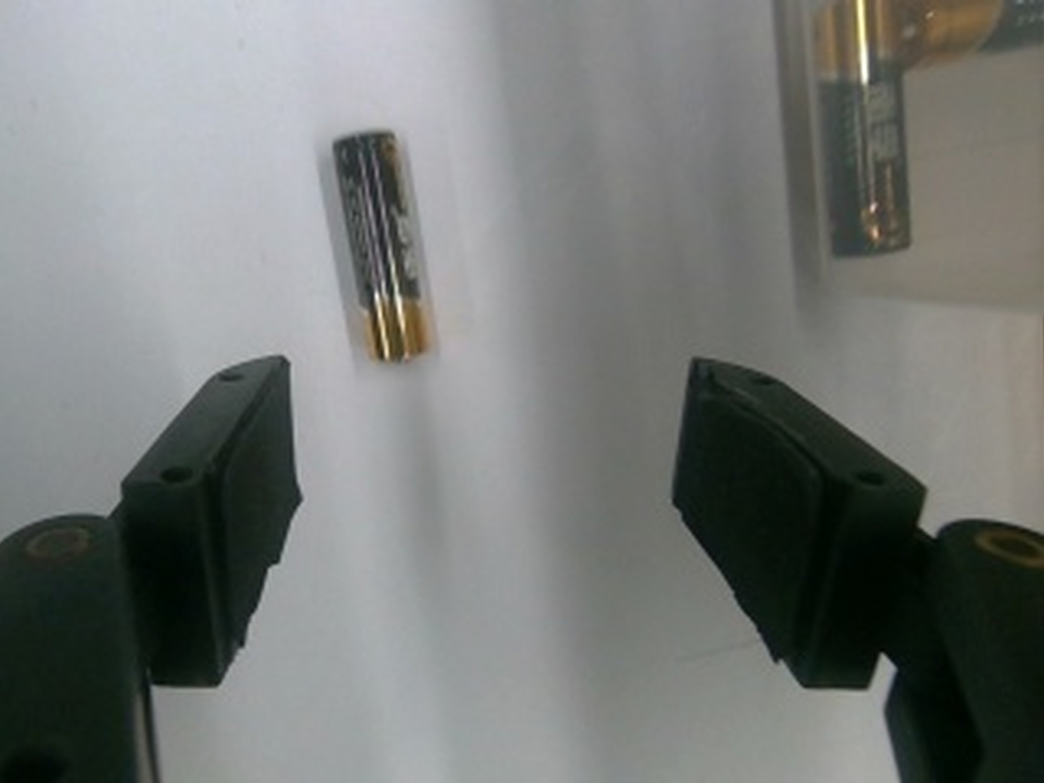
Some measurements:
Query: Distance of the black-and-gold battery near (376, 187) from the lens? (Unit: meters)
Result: 0.151
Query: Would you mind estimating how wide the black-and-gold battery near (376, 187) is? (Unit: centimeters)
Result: 1.4
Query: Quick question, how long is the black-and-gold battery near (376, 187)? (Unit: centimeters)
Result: 4.9
